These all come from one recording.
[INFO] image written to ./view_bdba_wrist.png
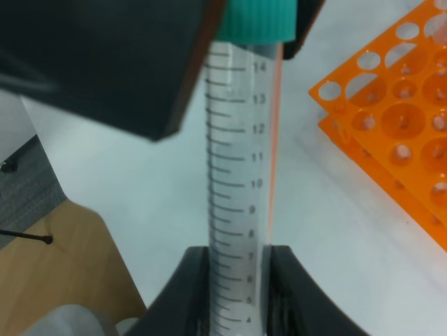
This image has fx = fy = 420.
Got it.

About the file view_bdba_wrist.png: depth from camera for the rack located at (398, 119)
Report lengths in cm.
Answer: 29.6 centimeters
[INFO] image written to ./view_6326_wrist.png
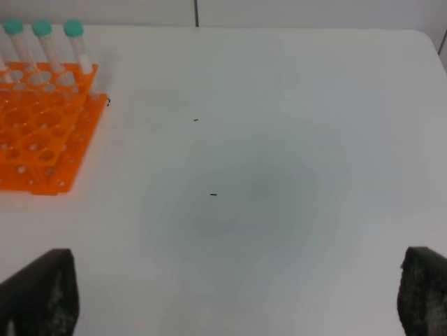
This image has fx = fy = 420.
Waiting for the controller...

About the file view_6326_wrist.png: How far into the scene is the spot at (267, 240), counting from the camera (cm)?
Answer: 43.3 centimeters
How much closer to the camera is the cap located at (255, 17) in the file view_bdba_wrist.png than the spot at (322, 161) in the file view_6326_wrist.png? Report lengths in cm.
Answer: 42.4 centimeters
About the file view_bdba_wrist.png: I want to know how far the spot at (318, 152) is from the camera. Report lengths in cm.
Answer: 35.9 centimeters
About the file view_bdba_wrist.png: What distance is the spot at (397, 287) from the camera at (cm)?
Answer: 30.2 centimeters
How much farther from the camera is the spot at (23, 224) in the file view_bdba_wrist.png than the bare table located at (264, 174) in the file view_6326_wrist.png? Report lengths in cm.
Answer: 110.3 centimeters
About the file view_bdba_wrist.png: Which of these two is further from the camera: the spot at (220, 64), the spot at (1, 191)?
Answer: the spot at (1, 191)
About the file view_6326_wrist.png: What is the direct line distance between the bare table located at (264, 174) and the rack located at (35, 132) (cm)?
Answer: 25.5 centimeters
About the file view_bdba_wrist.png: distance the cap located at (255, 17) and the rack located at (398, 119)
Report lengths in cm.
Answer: 24.5 centimeters
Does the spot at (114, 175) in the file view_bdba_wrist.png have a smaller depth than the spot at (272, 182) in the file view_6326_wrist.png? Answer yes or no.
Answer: yes
